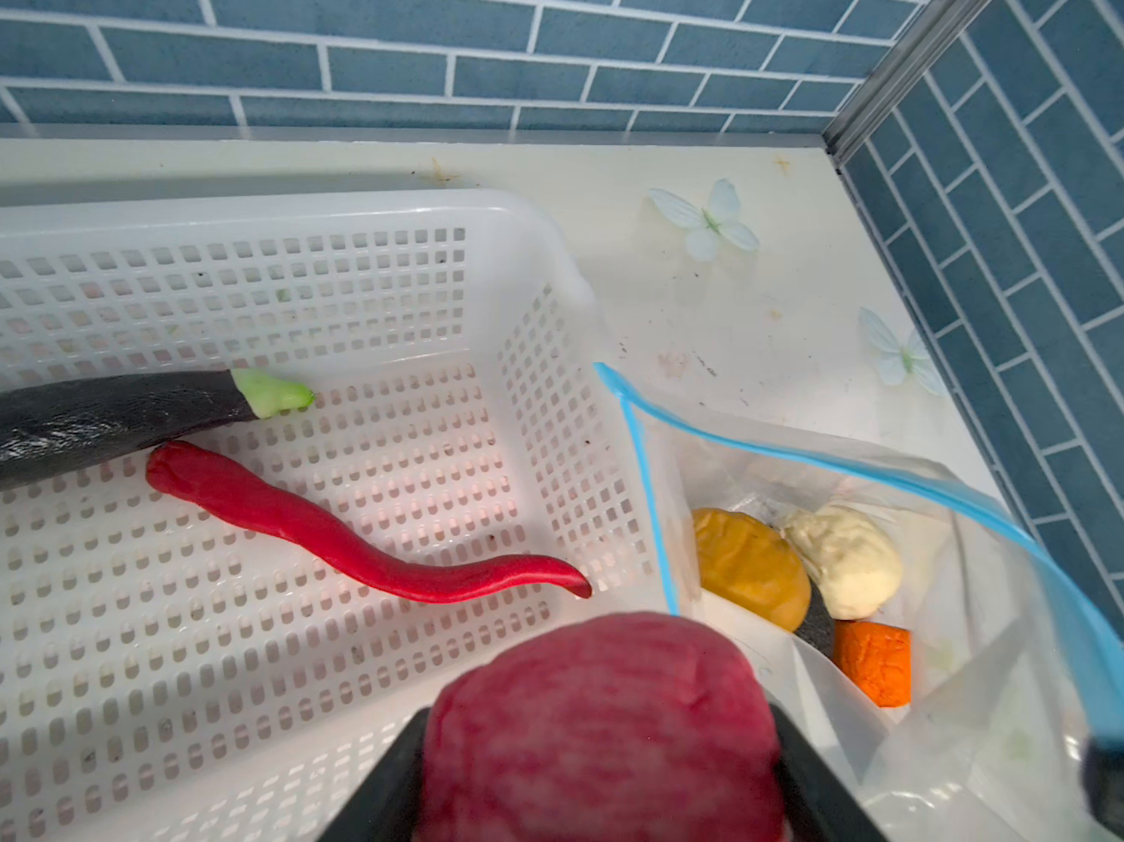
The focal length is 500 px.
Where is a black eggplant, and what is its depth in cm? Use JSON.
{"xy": [7, 431], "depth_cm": 23.3}
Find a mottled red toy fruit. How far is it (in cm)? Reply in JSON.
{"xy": [606, 736], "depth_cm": 7.3}
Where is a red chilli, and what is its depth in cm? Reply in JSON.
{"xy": [188, 472], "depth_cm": 26.7}
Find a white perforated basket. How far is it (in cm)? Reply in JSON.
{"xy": [148, 680], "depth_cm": 25.0}
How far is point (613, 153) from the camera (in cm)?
47.8
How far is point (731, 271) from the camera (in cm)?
47.9
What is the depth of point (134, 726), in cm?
24.3
